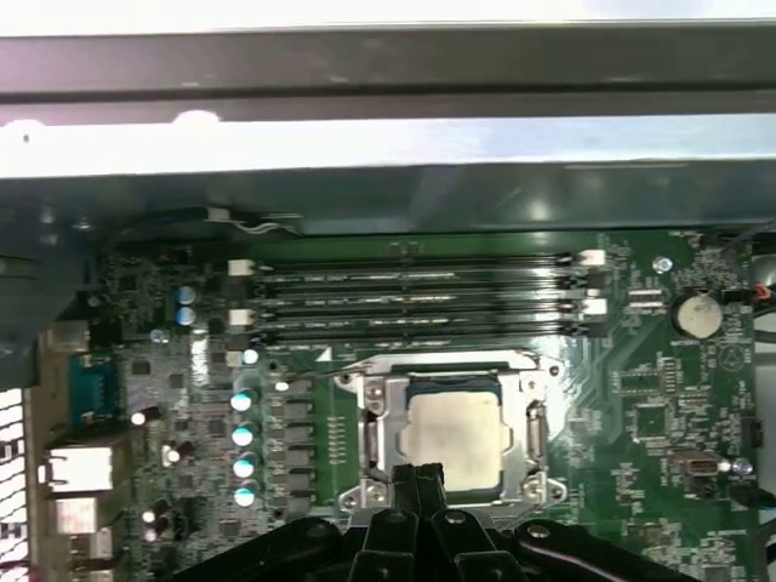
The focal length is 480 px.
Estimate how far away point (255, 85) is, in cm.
6.5
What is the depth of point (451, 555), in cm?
9.5
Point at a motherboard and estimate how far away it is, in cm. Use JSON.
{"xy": [257, 378], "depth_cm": 21.6}
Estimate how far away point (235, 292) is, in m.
0.200
